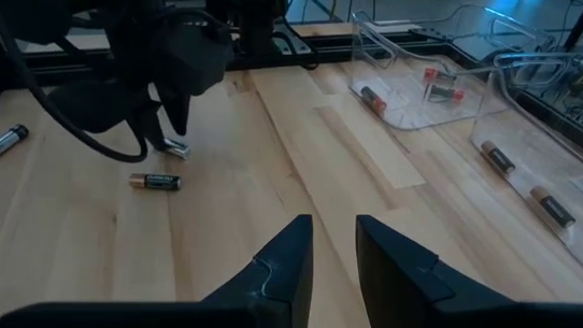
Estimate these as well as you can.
**tcp to the black AA battery at 555,210 along the approach axis, how far
A rough figure will do.**
Roughly 0.23 meters ahead of the tips.

**distance left right from fingers to the black AA battery at 555,210? A rough figure will do.**
Estimate: 0.26 meters right.

